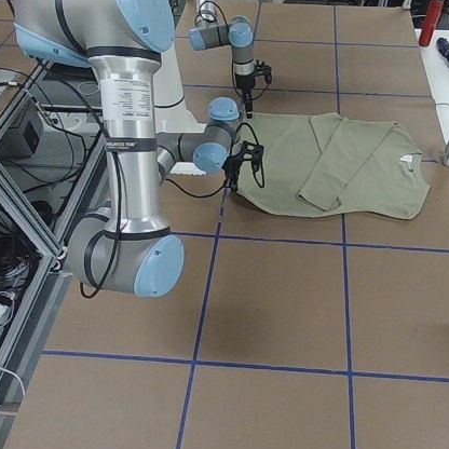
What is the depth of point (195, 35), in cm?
141.0
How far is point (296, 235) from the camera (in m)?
1.26
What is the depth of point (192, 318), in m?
1.09
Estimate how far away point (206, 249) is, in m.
1.23
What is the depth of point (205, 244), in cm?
123.6
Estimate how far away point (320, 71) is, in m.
1.79
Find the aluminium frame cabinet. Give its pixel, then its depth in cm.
(7, 226), 207.9 cm
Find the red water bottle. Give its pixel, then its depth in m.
(432, 16), 1.995 m
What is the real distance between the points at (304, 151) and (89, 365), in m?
1.00
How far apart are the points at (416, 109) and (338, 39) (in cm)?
62.0
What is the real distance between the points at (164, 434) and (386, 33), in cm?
202.4
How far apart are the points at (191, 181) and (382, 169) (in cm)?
67.8
